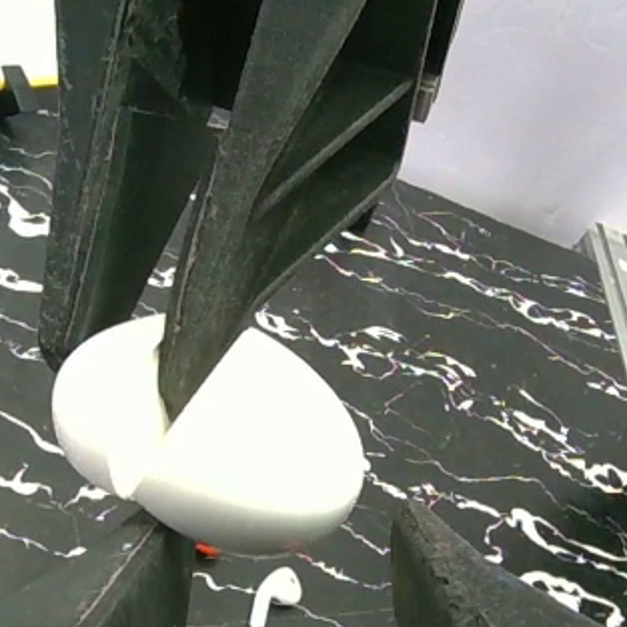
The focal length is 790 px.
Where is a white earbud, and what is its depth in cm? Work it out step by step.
Location: (279, 587)
Edge pixels: (251, 616), (297, 577)
Span in pixels = √((297 - 251)² + (616 - 577)²) = 60 px
Actual span ≈ 2.7 cm
Depth = focal length × actual span / span in pixels = 790 × 2.7 / 60 = 35.5 cm
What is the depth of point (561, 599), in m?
0.406
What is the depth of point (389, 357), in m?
0.490
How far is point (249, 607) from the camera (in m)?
0.337
